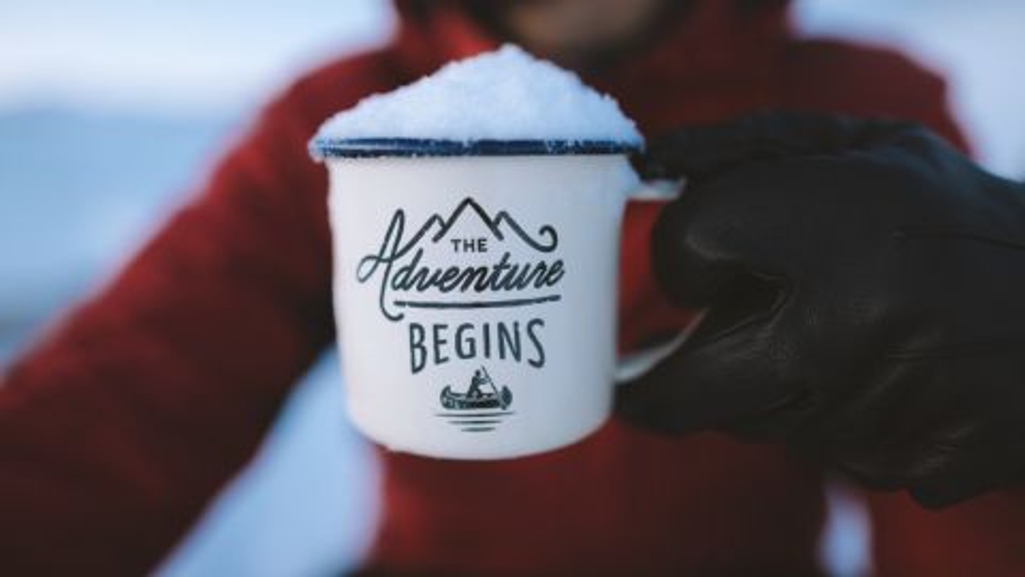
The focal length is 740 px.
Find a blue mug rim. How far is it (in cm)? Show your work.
Position in the image: (460, 148)
Endpoints: (310, 148), (639, 148)
Span in pixels = 639 - 310 = 329 px
True span ~ 7.8 cm
Distance = focal length * true span / span in pixels = 740 * 7.8 / 329 = 17.5 cm
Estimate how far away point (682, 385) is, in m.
0.209
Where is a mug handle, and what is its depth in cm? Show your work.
Position in the image: (669, 345)
Endpoints: (648, 370), (665, 180)
Span in pixels = sqrt((665 - 648)**2 + (370 - 180)**2) = 191 px
True span ~ 6.1 cm
Distance = focal length * true span / span in pixels = 740 * 6.1 / 191 = 23.6 cm
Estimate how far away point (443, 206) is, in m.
0.177
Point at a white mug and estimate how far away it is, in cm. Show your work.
Position in the image: (479, 289)
Endpoints: (453, 144), (505, 456)
Span in pixels = sqrt((505 - 453)**2 + (456 - 144)**2) = 316 px
True span ~ 8.0 cm
Distance = focal length * true span / span in pixels = 740 * 8.0 / 316 = 18.7 cm
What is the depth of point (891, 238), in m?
0.182
